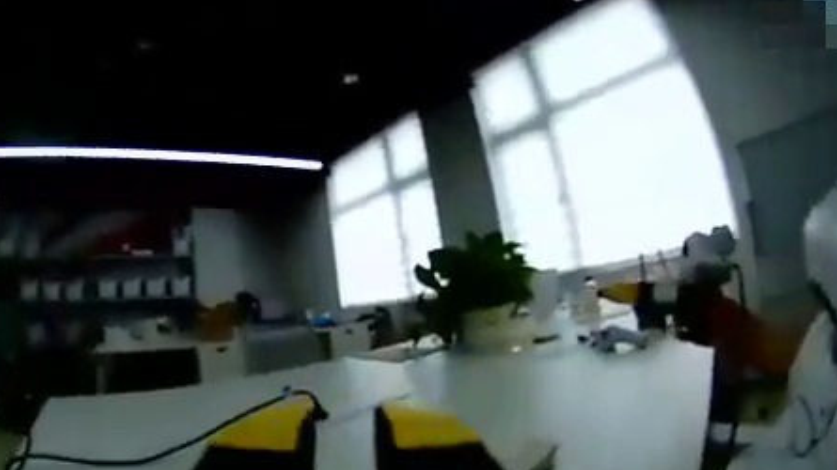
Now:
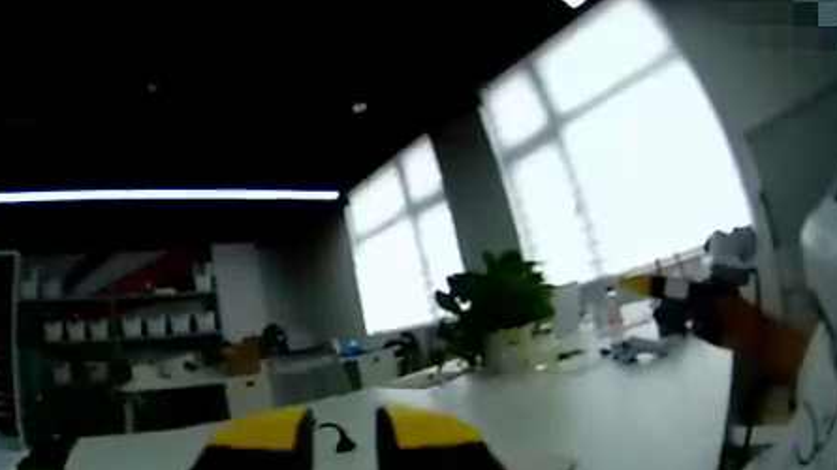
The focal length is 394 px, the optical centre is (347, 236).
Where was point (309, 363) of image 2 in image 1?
[282, 332]
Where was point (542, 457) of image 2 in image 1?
[520, 438]
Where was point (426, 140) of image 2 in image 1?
[414, 117]
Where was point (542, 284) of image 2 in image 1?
[524, 266]
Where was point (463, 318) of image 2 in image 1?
[442, 295]
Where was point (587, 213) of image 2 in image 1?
[571, 203]
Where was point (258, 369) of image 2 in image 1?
[230, 335]
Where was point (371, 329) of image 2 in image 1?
[345, 302]
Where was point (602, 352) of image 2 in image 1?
[580, 339]
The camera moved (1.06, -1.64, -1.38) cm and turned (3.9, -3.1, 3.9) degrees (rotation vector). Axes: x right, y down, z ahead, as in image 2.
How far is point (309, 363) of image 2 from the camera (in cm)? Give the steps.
Match in image 1: (282, 332)
Lens distortion: small
With the camera's turn undone = (282, 332) rotated by (-3.9, 3.1, -3.9) degrees = (310, 364)
Shift in x = 310 - 309 = 1 px, too small to triangulate
Estimated depth ~ 267.7 cm
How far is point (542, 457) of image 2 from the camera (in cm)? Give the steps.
Match in image 1: (520, 438)
Lens distortion: too large to triangulate
Estimated depth ~ 40.3 cm
